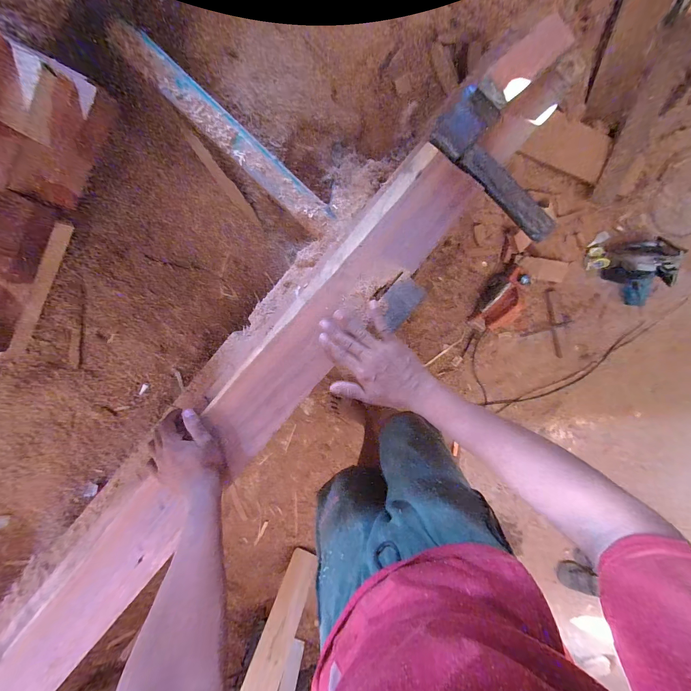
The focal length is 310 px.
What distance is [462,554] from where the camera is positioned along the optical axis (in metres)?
0.435

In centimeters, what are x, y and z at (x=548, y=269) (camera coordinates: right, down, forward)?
(78.7, -29.2, 119.2)

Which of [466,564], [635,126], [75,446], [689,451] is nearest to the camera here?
[466,564]

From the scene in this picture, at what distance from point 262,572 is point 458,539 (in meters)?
1.142

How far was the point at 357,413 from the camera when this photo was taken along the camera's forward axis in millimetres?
1246

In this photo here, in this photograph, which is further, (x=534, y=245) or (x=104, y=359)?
(x=534, y=245)

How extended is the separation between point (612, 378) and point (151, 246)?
5.706ft

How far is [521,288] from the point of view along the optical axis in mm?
1135

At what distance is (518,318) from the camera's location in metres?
1.201

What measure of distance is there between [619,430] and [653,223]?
83.3 centimetres

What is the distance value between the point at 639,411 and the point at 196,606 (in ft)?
5.496

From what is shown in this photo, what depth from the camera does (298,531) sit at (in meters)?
1.275

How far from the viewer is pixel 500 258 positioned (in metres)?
1.194

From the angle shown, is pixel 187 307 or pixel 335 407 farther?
pixel 335 407

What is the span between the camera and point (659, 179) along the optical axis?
3.849 ft

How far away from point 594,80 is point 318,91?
3.273 feet

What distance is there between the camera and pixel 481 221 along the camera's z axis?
1137mm

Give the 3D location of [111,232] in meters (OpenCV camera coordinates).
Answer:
(-0.616, -0.296, 0.812)

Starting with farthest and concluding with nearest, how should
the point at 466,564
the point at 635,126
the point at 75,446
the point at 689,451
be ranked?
the point at 689,451, the point at 635,126, the point at 75,446, the point at 466,564

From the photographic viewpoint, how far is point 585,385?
1272mm

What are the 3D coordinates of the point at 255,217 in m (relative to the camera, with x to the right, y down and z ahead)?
(-0.244, -0.346, 0.836)

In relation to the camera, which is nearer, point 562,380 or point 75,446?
point 75,446

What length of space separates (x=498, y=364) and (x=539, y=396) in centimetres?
22.2
